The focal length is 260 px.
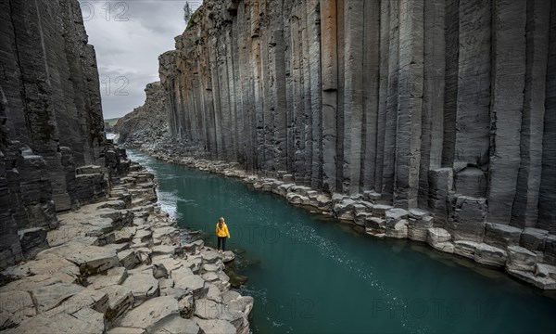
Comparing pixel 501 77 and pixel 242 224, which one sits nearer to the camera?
pixel 501 77

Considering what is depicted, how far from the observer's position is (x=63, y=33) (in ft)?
38.9

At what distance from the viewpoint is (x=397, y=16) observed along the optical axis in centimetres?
1105

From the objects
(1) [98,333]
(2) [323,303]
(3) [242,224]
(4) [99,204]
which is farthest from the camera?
(3) [242,224]

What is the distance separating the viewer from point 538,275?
7309mm

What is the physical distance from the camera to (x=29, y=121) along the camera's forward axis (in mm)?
8117

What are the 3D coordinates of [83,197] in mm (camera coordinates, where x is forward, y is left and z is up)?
(10602, 8055, -1250)

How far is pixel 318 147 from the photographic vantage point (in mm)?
16344

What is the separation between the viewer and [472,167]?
30.7 feet

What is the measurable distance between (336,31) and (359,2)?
184cm

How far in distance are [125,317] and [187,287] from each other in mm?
1716

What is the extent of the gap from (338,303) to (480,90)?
869 centimetres

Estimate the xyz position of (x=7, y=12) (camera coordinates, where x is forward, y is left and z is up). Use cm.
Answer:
(717, 758, 433)

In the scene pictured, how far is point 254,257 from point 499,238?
8478 mm

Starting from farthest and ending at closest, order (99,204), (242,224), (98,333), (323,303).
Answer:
(242,224) > (99,204) > (323,303) > (98,333)

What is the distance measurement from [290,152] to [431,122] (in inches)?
420

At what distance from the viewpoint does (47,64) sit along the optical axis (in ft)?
31.1

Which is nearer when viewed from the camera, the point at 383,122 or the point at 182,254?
the point at 182,254

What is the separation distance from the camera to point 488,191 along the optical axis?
28.8 feet

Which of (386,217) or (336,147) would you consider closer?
(386,217)

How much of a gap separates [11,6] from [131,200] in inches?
341

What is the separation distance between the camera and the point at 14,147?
6.20 meters

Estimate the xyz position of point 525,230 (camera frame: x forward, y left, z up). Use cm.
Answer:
(793, -770, -197)
